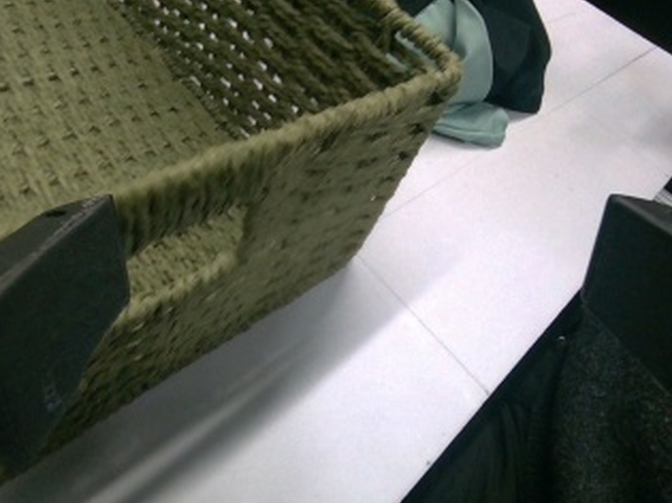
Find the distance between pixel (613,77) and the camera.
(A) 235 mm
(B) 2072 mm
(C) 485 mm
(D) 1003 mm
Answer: C
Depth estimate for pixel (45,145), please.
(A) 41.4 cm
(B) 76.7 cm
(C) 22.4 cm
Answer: C
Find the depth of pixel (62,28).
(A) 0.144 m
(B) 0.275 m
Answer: B
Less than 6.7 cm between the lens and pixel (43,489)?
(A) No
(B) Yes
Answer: A
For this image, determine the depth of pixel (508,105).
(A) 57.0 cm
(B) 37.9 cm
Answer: B
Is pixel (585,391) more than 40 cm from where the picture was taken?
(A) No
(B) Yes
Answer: A
